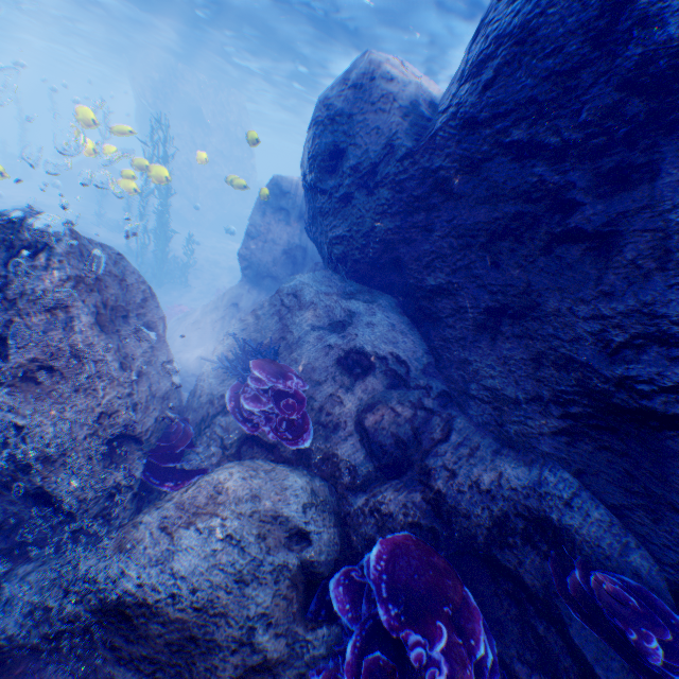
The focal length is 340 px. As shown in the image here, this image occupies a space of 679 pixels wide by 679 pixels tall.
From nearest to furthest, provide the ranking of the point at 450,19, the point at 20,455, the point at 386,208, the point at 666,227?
the point at 666,227 → the point at 20,455 → the point at 386,208 → the point at 450,19

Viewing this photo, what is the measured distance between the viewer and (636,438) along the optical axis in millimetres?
2932

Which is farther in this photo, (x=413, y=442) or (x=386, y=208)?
(x=386, y=208)

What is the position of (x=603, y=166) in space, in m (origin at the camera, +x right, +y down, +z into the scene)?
(2.57, -1.69, 3.31)

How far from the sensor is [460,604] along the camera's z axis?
2.94 meters

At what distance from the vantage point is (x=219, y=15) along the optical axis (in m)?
16.7

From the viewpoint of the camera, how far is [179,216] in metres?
30.9

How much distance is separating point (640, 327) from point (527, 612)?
2876 millimetres

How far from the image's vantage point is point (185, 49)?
23531 mm

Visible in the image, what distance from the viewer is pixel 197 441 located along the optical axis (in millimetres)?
4578

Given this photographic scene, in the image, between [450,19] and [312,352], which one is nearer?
[312,352]

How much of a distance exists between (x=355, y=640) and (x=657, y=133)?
16.5ft

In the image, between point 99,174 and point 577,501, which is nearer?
point 577,501

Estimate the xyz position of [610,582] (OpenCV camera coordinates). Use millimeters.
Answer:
(2267, 2037, 2840)

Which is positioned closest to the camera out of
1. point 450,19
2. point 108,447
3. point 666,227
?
point 666,227

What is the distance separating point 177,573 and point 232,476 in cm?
90

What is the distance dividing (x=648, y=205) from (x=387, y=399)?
3.47m

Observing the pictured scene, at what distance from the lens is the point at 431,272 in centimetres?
492

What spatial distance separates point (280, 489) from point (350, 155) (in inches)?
205

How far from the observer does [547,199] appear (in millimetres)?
3572

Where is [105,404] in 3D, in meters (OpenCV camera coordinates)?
(-2.51, 0.70, 3.65)

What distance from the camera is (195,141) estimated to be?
2970 centimetres

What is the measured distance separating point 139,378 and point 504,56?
541 cm
